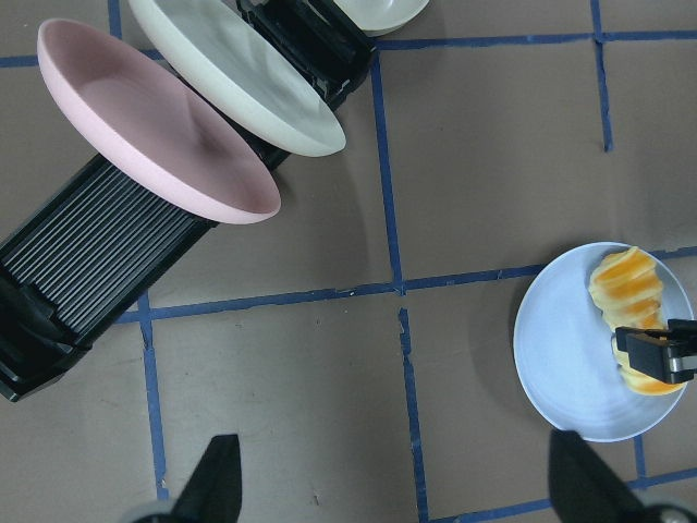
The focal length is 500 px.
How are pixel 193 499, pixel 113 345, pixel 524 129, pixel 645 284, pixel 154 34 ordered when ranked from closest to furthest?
1. pixel 193 499
2. pixel 154 34
3. pixel 113 345
4. pixel 645 284
5. pixel 524 129

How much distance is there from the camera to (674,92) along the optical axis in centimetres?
55.2

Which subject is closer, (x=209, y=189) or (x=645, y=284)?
(x=209, y=189)

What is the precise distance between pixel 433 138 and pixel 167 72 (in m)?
0.256

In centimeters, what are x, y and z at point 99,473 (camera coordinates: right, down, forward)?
(-22.7, 19.0, 45.5)

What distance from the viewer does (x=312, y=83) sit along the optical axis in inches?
18.15

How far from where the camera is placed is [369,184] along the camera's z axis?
0.499m

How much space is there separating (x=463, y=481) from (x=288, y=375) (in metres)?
0.208

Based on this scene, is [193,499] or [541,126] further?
[541,126]

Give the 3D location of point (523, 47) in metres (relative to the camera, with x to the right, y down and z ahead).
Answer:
(0.179, -0.225, 0.526)

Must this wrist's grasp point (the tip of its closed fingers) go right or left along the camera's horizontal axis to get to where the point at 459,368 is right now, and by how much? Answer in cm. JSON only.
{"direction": "right", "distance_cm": 9.6}

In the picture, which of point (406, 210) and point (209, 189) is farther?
point (406, 210)

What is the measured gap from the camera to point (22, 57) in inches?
17.75

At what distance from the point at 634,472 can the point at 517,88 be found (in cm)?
42.5

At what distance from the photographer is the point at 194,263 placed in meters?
0.471

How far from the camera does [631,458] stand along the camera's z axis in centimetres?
53.8

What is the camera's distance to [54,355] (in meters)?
0.422

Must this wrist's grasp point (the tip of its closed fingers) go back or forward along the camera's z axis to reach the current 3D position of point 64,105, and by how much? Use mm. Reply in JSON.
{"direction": "forward", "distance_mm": 123}

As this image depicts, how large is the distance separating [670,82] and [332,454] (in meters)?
0.535

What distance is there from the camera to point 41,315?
43.2 cm

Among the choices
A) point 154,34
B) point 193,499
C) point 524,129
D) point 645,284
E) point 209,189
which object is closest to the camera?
point 193,499

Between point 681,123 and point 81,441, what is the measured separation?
0.689m

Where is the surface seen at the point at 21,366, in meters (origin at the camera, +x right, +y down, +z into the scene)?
(-0.257, 0.080, 0.392)

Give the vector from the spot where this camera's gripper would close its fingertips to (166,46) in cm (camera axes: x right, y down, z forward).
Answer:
(-12.3, -18.7, 14.0)

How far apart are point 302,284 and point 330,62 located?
207 millimetres

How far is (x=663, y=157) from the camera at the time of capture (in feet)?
1.801

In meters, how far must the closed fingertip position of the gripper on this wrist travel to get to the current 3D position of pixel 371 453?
0.357
